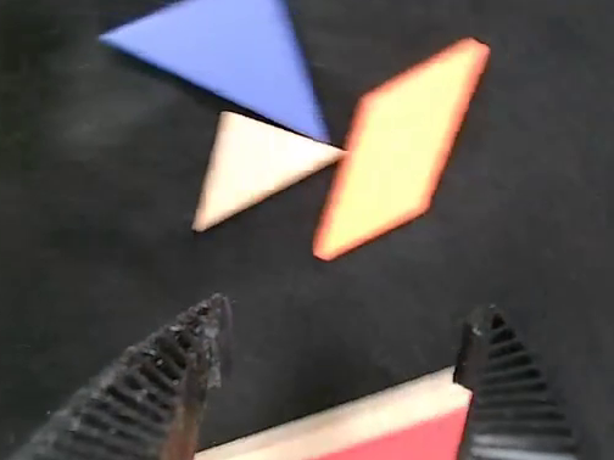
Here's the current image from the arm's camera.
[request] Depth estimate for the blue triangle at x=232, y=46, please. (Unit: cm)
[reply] 15.1
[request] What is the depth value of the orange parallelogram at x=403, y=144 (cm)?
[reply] 17.0
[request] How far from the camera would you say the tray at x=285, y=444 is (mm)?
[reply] 189
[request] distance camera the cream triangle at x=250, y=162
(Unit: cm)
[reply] 16.3
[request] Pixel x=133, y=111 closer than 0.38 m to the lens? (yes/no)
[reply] Yes
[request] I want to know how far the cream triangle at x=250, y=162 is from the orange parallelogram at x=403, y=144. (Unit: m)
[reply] 0.047
